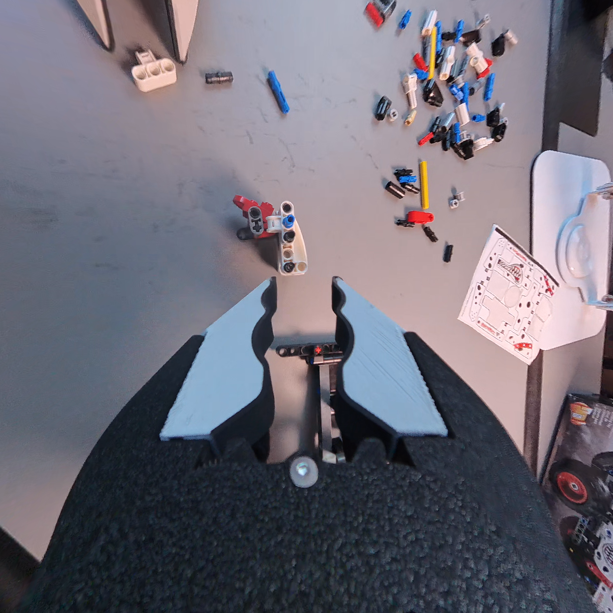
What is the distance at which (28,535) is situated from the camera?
0.138 meters

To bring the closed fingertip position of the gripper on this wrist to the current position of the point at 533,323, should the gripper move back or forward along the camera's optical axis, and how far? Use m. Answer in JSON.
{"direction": "forward", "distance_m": 0.139}

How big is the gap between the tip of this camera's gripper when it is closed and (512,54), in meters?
0.333

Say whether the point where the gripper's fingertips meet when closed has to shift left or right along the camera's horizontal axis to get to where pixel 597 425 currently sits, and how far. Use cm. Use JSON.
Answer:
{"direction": "right", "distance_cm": 34.1}

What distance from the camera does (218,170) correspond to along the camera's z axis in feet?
0.537

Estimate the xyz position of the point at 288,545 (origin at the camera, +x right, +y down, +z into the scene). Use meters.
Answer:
(-0.003, 0.039, 0.042)

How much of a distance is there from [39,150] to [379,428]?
201 millimetres

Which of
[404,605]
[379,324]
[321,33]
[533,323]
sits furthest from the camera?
[533,323]

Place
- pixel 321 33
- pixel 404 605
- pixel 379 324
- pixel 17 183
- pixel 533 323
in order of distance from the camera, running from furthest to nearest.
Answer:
pixel 533 323
pixel 321 33
pixel 17 183
pixel 379 324
pixel 404 605

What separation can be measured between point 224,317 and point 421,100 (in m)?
0.253

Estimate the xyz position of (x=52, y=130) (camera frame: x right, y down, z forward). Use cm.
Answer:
(-13.1, -9.1, 13.3)

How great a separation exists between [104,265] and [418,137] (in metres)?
0.255

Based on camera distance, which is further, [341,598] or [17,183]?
[17,183]

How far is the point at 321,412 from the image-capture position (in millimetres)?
187

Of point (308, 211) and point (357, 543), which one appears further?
point (308, 211)

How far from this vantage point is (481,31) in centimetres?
24.1

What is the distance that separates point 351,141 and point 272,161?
6.7 cm

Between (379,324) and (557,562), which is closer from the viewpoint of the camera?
(557,562)

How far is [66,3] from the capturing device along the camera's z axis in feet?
0.430

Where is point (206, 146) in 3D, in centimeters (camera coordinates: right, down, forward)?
(-6.2, -10.0, 16.0)

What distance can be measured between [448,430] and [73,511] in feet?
0.267

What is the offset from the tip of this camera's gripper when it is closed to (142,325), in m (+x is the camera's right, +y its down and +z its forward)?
(-0.098, 0.026, 0.001)

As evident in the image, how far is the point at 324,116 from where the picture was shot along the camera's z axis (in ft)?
0.617

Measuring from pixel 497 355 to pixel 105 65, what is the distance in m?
0.391

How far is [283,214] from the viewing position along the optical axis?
14.2cm

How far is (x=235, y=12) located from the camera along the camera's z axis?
0.161m

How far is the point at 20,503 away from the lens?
0.447 feet
